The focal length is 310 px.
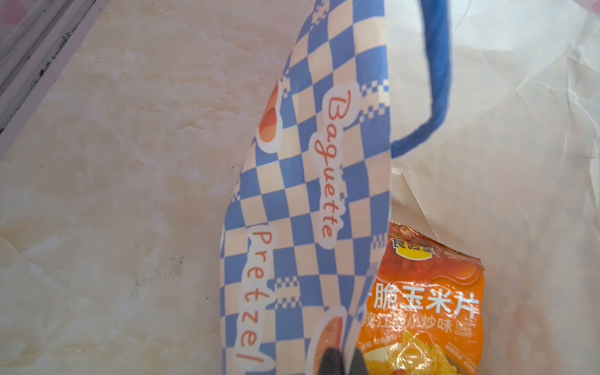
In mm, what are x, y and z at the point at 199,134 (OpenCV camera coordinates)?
(-108, -56, 366)

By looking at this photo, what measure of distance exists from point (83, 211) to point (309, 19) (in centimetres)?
29.0

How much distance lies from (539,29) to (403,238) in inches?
5.91

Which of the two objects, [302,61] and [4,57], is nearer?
[302,61]

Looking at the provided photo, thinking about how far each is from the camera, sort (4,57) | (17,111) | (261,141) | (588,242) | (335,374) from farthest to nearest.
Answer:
(4,57), (17,111), (588,242), (261,141), (335,374)

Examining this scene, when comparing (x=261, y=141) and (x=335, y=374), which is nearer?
(x=335, y=374)

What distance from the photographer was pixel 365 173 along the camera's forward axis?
0.287ft

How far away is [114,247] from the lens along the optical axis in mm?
309

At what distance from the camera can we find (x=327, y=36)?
4.15 inches

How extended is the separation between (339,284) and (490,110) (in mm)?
198

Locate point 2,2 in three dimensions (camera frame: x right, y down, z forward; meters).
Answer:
(-0.317, -0.188, 0.385)

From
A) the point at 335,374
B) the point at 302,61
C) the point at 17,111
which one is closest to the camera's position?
the point at 335,374

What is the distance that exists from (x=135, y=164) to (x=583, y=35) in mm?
372

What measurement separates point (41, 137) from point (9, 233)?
0.087 meters

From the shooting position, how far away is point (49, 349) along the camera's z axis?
27.4 centimetres

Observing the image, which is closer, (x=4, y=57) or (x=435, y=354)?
(x=435, y=354)

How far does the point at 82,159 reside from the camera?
33.1 cm

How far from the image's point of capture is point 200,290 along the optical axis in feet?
1.015

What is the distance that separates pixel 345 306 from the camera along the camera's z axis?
0.092 metres

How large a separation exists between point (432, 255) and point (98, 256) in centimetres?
28.6

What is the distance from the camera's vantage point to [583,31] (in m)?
0.147

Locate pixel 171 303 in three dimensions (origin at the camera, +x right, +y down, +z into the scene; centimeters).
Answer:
(-11.3, 9.9, 30.1)

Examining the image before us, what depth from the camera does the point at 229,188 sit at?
0.351 m
